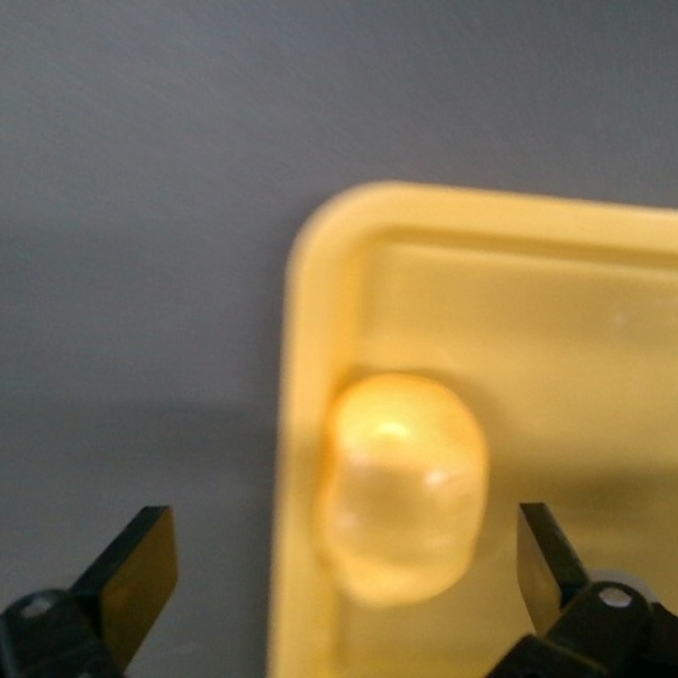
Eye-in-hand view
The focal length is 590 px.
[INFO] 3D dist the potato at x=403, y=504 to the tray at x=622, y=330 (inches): 4.2
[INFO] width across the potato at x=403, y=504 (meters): 0.063
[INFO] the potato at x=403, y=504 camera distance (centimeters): 20.5
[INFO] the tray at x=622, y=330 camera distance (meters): 0.227
